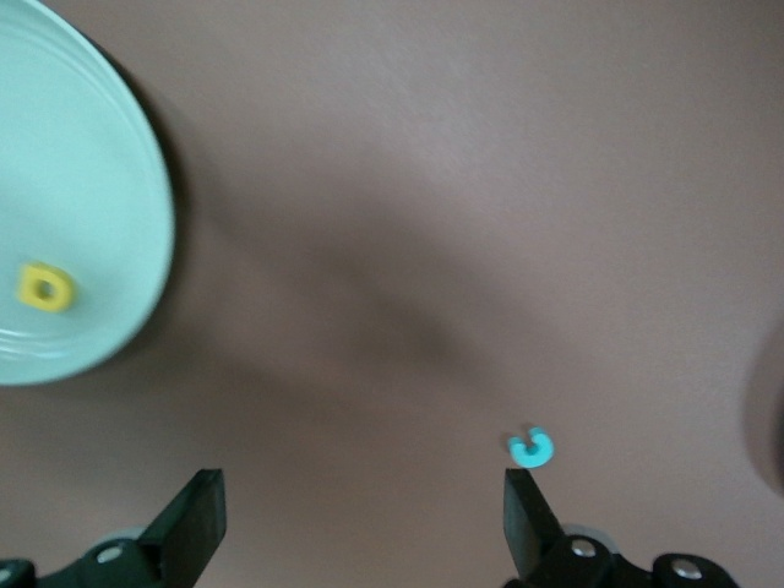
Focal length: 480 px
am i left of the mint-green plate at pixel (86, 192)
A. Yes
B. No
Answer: B.
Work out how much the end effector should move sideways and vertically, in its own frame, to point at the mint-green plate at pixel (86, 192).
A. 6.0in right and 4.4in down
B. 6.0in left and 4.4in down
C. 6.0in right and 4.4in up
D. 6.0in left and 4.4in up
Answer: D.
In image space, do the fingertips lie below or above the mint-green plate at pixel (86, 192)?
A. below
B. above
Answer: A.
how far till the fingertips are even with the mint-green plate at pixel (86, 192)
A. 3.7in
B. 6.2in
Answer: A.
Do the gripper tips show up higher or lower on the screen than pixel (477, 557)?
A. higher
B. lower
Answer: A.
